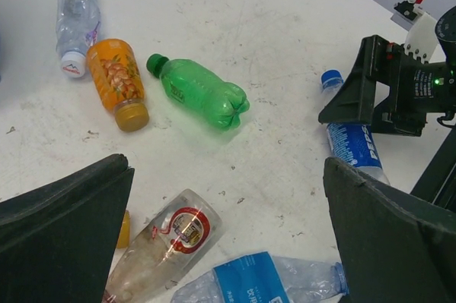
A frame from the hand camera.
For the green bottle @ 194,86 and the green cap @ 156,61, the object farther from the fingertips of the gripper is the green cap.
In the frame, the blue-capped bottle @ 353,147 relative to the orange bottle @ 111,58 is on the right.
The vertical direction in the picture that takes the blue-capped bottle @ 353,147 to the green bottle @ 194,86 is up.
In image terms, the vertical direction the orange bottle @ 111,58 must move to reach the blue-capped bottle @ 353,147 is down.
